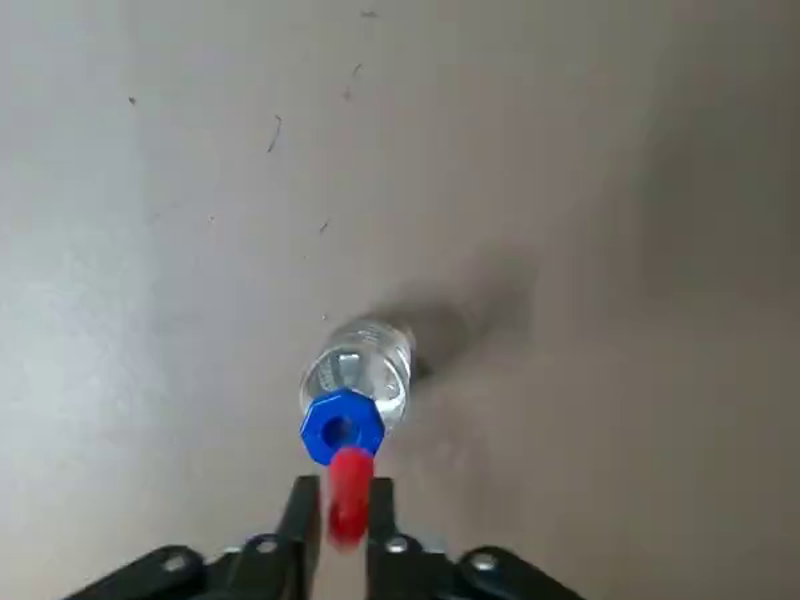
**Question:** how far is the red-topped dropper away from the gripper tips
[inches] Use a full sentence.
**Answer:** The distance separating the red-topped dropper from the fingertips is 0.5 inches.

